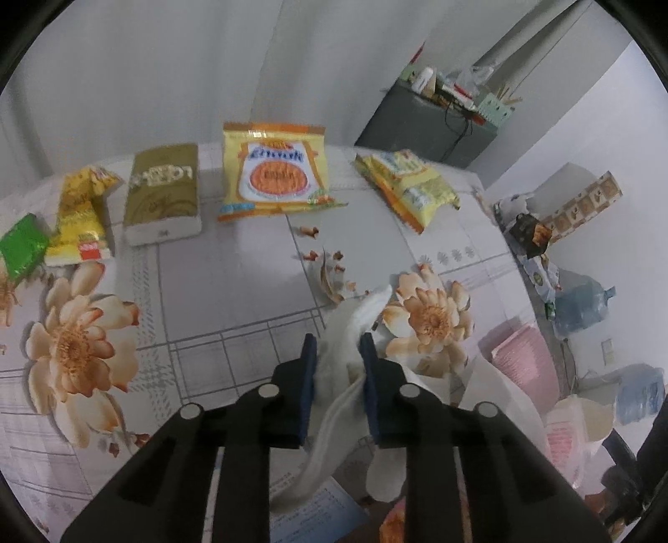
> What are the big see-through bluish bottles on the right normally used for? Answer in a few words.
Storing drinking water
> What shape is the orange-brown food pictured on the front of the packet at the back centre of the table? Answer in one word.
Round
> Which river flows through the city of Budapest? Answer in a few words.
The Danube
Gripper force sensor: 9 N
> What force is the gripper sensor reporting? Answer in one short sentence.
The gripper sensor is reporting 9 N.
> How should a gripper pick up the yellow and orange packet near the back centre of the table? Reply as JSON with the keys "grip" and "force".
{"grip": "pinch an edge of the packet", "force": "gentle, to avoid crushing the contents"}
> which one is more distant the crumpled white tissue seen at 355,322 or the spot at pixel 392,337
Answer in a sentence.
When the crumpled white tissue seen at 355,322 and the spot at pixel 392,337 are compared by camera distance, the farther is the spot at pixel 392,337.
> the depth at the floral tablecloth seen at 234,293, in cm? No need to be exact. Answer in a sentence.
From the lens, the floral tablecloth seen at 234,293 is about 15 centimetres away.
